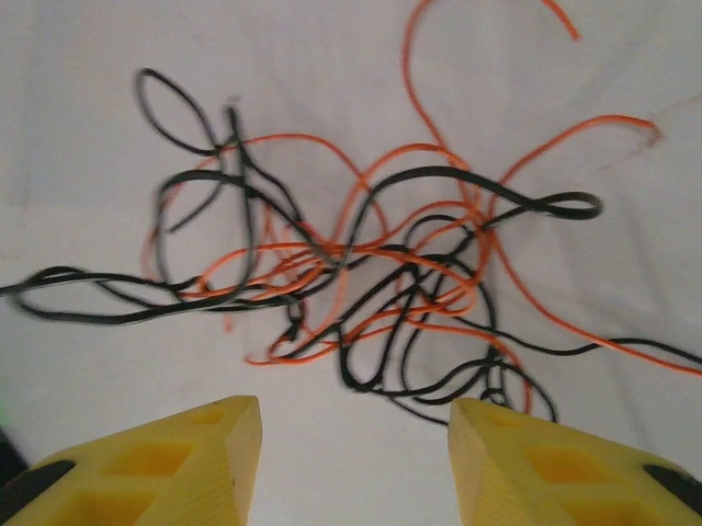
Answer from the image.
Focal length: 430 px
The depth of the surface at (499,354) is 15.6 centimetres.
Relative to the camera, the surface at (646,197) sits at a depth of 13.1 centimetres.
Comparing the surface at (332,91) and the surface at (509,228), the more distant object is the surface at (332,91).
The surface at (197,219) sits 22.9 centimetres from the camera.
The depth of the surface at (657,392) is 13.3 centimetres.
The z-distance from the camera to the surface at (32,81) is 30.5 centimetres.
